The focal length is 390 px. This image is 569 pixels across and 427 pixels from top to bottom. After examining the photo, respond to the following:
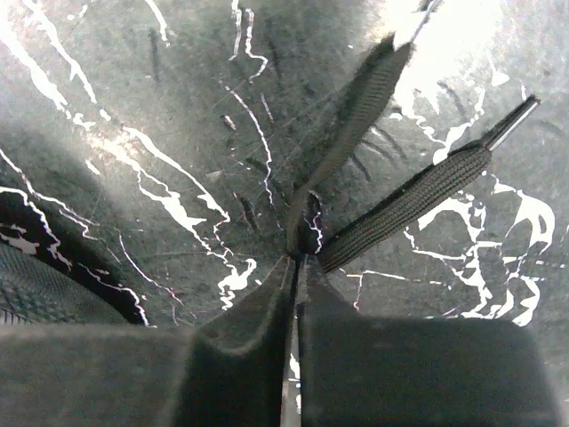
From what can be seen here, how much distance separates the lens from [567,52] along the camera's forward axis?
0.10m

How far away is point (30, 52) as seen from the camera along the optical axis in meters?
0.11

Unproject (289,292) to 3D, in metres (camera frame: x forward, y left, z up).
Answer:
(0.105, -0.001, -0.021)

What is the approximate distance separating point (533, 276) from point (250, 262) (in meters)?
0.12

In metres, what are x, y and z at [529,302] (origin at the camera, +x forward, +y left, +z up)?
(0.159, -0.107, -0.039)

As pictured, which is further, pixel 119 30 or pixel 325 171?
pixel 325 171

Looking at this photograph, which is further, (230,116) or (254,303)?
(230,116)

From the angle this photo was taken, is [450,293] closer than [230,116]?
No

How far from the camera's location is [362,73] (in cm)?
10.4

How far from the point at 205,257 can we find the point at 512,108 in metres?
0.12

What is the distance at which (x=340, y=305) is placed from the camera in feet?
0.30

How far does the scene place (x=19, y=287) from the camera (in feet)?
0.41

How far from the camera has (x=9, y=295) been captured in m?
0.12

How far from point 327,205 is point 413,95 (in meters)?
0.05

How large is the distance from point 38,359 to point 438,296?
155 mm

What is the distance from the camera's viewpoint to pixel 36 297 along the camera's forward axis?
128mm

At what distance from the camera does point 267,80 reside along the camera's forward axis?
0.11m

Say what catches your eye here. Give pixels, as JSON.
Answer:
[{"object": "flat black lace", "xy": [343, 151]}]
